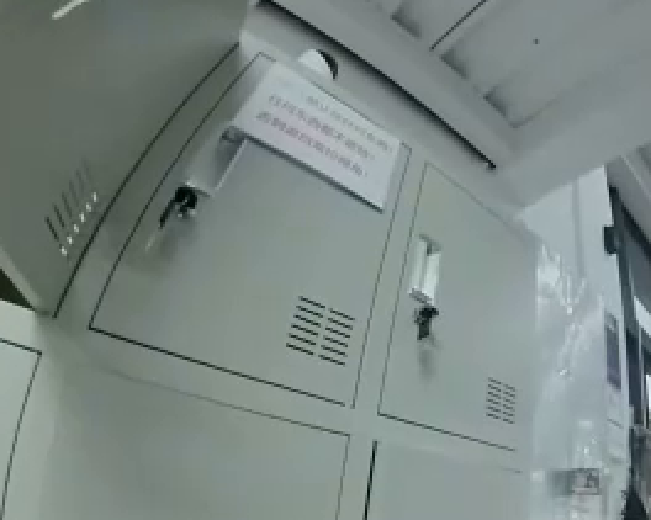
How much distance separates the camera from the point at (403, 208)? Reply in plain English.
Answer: 558mm from the camera.
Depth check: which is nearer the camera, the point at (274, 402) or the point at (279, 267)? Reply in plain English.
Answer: I'd say the point at (274, 402).
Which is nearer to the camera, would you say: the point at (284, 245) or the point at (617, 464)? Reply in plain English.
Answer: The nearer one is the point at (284, 245).
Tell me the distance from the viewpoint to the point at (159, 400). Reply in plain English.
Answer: It's roughly 324mm from the lens.
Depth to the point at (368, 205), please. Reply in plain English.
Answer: Looks like 529mm.
